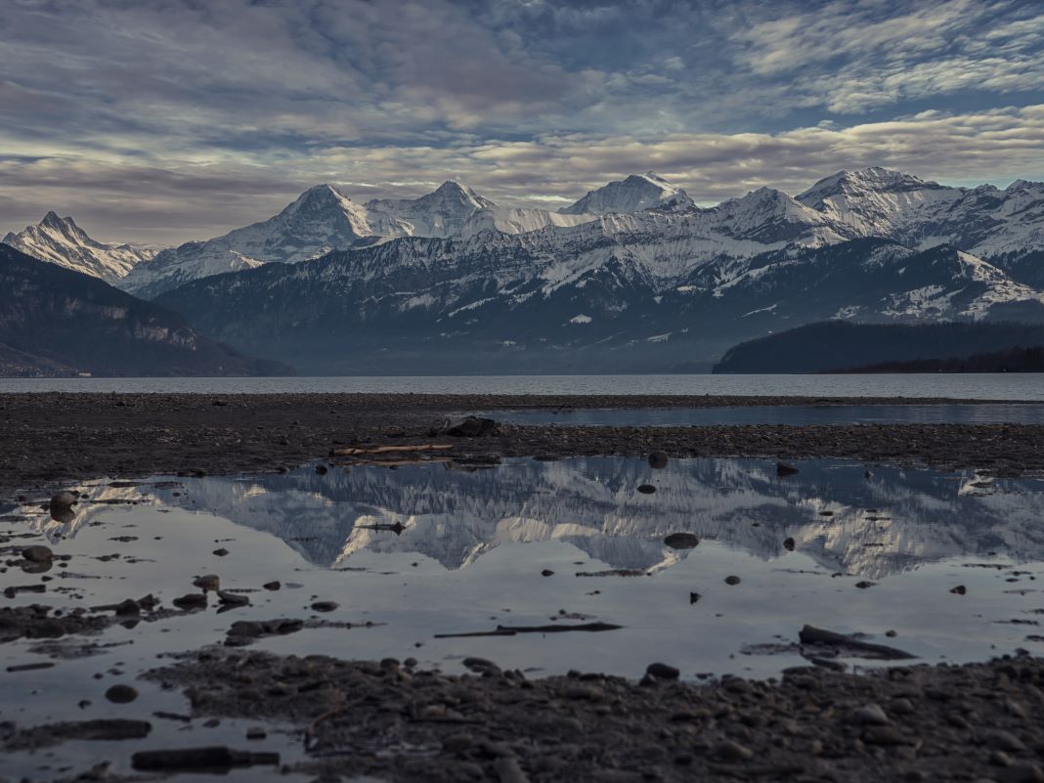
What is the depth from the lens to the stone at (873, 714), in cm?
929.7
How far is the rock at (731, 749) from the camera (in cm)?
853.9
